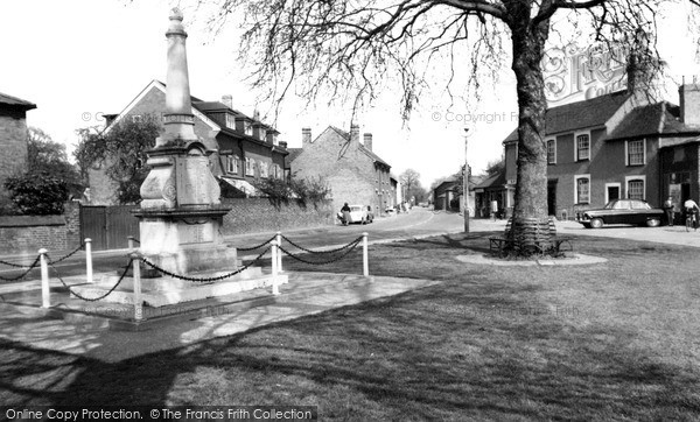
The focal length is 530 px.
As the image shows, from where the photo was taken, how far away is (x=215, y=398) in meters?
4.76

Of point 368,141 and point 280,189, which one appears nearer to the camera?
point 280,189

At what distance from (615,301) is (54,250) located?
22574 mm

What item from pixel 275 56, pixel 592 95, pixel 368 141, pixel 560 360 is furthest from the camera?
pixel 368 141

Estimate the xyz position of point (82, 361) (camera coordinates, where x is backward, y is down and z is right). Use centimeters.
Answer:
(-608, 172, -305)

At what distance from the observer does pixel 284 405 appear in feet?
15.0

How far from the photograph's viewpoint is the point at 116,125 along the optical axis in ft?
101

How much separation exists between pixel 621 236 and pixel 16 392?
25.6 m

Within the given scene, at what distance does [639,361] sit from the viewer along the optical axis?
18.3 feet

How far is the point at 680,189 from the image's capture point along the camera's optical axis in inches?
1359

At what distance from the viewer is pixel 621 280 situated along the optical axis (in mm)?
11125

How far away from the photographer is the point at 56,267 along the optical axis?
17.2 m

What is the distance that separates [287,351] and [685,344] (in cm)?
460

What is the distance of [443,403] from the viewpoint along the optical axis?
4516 mm

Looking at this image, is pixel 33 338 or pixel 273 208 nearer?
pixel 33 338

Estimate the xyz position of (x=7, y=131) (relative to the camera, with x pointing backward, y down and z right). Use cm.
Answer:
(-2875, -431, -1845)

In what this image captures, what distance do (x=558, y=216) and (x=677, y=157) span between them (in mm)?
11082

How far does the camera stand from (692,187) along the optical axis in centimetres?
3334

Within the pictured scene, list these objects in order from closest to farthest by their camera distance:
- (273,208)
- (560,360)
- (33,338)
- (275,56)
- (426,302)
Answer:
(560,360), (33,338), (426,302), (275,56), (273,208)

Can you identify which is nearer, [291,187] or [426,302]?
[426,302]

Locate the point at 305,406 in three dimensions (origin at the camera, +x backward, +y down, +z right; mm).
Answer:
(-4535, 1661, -382)

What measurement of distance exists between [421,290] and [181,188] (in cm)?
506

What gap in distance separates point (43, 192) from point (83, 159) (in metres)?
8.02
